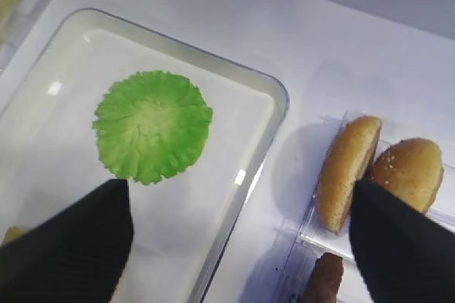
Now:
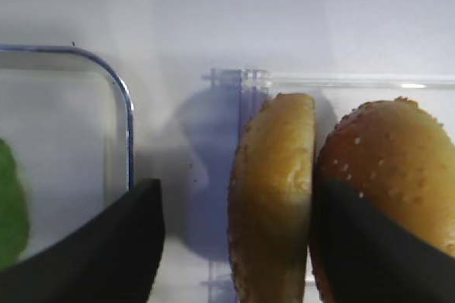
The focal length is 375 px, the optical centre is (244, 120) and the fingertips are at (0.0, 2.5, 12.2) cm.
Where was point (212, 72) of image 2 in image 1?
[326, 116]
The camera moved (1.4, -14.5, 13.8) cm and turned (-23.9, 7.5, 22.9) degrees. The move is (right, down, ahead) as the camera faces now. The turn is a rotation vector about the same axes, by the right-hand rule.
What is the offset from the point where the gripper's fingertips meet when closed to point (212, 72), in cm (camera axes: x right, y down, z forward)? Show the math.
In image 1: (326, 116)
Lens distortion: small
Without the rotation = (326, 116) rotated by (23.9, -7.5, -22.9) degrees = (241, -71)
Disparity in y = -71 − 72 = -143 px
Pixels from centre = -71 − 120 = -191 px
Depth = (focal length × move down − pixels from centre × move ahead) ÷ disparity = (375 × (-14.5) − (-191) × 13.8) ÷ (-143) = (-5437.5 − (-2635.8)) ÷ (-143) = -2801.7 ÷ (-143) = 19.6 cm
Right of the camera = (x − centre x) × depth ÷ focal length = (212 − 244) × 19.6 ÷ 375 = -1.7 cm
Down from the camera = (y − centre y) × depth ÷ focal length = (72 − 120) × 19.6 ÷ 375 = -2.5 cm
From the fingertips = (right, down, depth) − fingertips = (-1.7, -2.5, 19.6) − (0.0, 2.5, 12.2) = (-1.7, -5.0, 7.4) cm
Between the fingers? no
